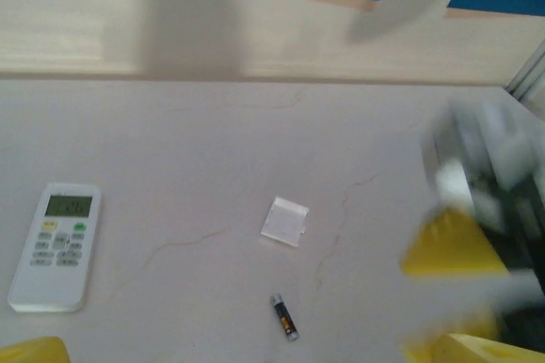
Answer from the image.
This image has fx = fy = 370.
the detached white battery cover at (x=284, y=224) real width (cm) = 4.2
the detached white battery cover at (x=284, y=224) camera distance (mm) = 397
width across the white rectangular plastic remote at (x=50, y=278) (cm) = 5.5
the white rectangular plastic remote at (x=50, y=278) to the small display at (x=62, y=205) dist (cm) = 7.8
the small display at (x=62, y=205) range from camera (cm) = 34.4
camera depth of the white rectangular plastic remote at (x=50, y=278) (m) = 0.297
